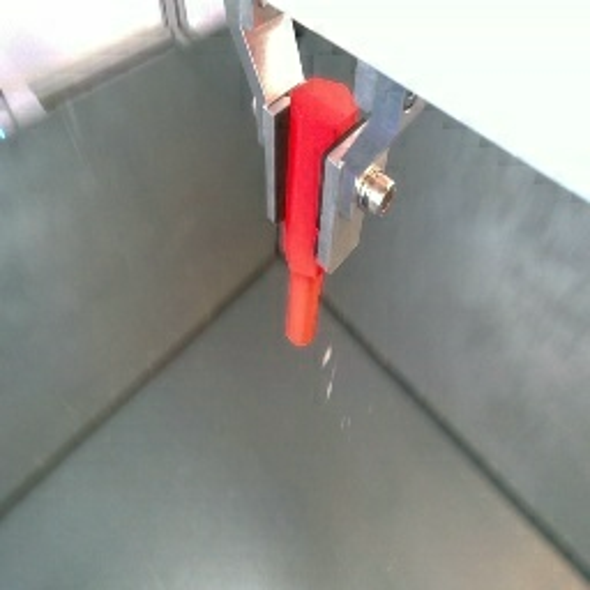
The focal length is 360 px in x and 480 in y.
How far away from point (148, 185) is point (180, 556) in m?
0.259

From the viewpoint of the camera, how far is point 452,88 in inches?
2.63

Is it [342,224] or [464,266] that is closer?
[342,224]

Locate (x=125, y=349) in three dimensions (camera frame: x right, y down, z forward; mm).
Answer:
(-163, 39, 360)

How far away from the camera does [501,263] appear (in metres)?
0.324

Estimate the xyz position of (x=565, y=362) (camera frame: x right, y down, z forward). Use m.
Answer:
(0.236, 0.042, 0.303)

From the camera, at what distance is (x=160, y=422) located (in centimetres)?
35.4

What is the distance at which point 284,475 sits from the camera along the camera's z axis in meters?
0.333

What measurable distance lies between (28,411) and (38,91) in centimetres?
54.0

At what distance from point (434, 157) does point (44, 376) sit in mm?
392

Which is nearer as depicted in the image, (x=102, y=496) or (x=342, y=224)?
(x=342, y=224)

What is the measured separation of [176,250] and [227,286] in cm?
6.9

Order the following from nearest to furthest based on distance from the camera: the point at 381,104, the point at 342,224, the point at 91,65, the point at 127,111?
the point at 381,104 → the point at 342,224 → the point at 127,111 → the point at 91,65

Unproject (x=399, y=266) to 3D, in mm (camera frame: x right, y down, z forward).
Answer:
(116, -24, 375)

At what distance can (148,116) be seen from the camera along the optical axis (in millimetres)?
353

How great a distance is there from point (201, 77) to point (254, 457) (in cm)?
29.6

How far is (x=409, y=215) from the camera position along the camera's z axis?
0.366m

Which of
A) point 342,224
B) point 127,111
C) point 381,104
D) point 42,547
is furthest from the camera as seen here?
point 127,111

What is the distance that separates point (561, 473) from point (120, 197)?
0.440m

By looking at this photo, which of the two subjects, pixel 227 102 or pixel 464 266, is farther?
pixel 227 102

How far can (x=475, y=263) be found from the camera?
33.5 centimetres

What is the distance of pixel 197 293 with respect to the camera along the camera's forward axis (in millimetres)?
401

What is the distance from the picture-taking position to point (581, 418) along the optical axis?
0.981 feet
